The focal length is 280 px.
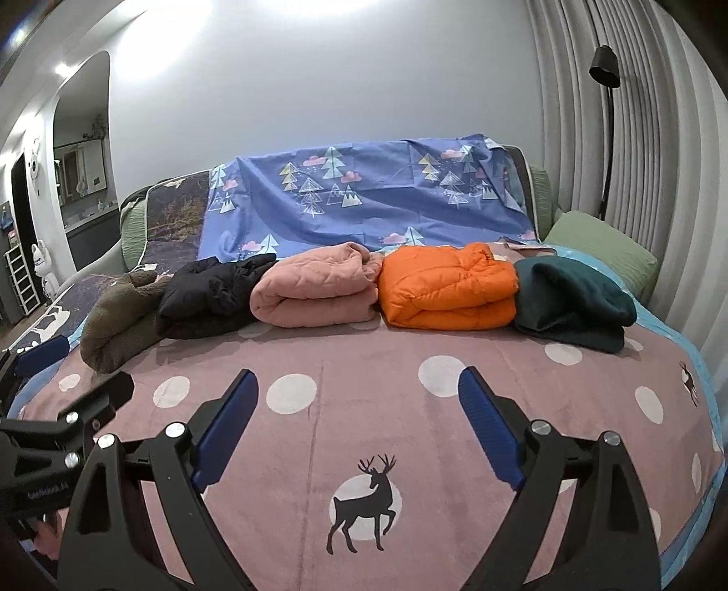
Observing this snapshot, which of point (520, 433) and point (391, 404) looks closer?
point (520, 433)

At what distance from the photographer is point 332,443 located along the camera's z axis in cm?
27.9

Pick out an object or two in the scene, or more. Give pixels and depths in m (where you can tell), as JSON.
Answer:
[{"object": "blanket", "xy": [409, 400], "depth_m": 0.319}, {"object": "green cushion", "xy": [600, 250]}, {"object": "black floor lamp", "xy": [604, 68]}, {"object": "blue tree-print sheet", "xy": [364, 200], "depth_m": 1.112}]

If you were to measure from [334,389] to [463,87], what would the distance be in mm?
1512

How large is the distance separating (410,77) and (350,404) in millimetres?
1456

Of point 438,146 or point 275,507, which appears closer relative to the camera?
point 275,507

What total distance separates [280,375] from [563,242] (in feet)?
3.786

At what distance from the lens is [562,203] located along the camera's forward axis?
1158 millimetres

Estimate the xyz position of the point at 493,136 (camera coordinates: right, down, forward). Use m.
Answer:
(0.706, -0.832, 1.178)

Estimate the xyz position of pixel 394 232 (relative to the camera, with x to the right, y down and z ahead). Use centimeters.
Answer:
(13.7, -24.7, 109.0)

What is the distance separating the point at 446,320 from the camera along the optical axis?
430mm

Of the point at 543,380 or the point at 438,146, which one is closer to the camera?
the point at 543,380

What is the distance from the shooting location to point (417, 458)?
0.248m

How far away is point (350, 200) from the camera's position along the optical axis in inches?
43.90

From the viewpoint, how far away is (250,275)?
1.597 ft

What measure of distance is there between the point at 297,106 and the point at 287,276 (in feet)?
3.755

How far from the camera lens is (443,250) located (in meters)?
0.556

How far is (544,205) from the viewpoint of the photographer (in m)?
1.100
